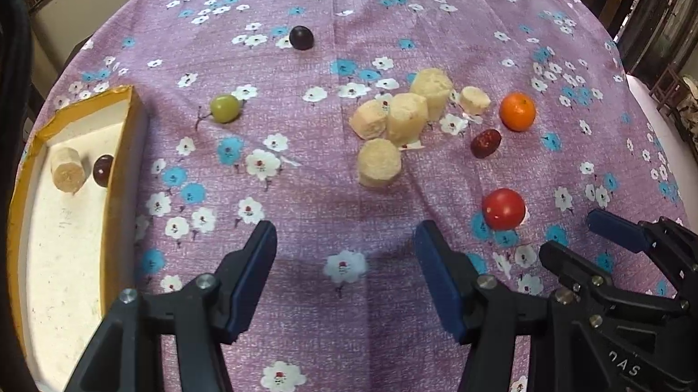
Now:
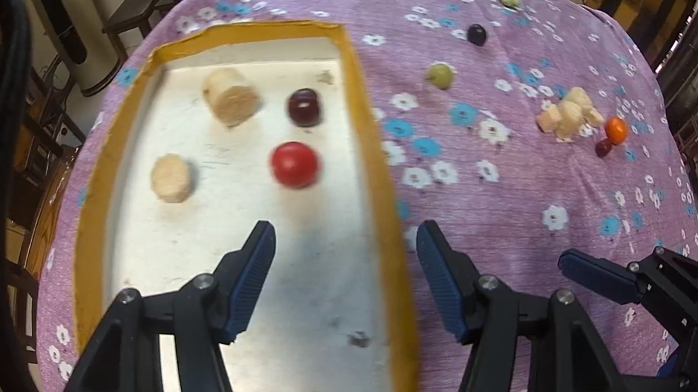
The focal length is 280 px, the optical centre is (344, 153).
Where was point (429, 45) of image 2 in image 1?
[241, 69]
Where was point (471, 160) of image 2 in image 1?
[235, 201]
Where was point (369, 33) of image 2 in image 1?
[186, 73]
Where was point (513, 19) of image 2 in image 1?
[378, 1]
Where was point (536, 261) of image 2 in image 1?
[306, 322]
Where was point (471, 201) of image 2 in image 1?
[219, 249]
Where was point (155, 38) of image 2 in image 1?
[40, 120]
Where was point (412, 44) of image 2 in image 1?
[221, 74]
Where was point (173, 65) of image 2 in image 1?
[51, 142]
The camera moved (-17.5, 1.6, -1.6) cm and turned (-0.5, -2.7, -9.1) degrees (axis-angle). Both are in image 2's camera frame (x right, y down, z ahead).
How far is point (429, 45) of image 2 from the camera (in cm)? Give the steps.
Match in image 1: (241, 69)
Lens distortion: too large to triangulate
Depth by eye ≈ 28.6 cm
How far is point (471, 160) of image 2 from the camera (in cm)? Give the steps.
Match in image 1: (235, 201)
Lens distortion: too large to triangulate
Depth by eye ≈ 20.8 cm
